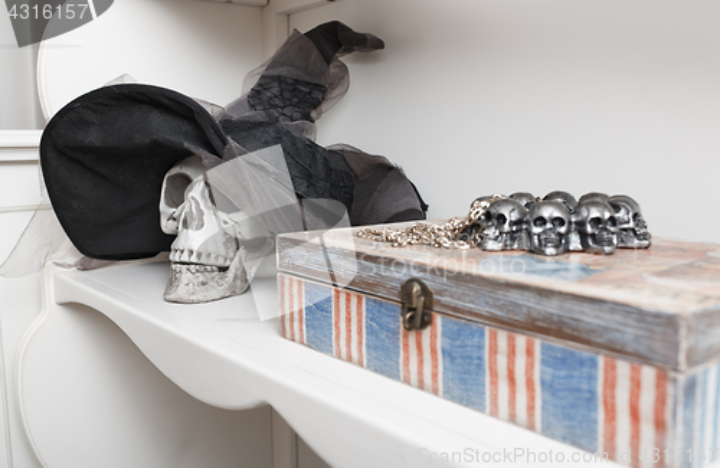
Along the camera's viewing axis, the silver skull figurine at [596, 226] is eighteen inches out.
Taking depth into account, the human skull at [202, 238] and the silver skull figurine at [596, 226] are thirteen inches apart.
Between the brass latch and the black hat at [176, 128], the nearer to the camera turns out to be the brass latch.
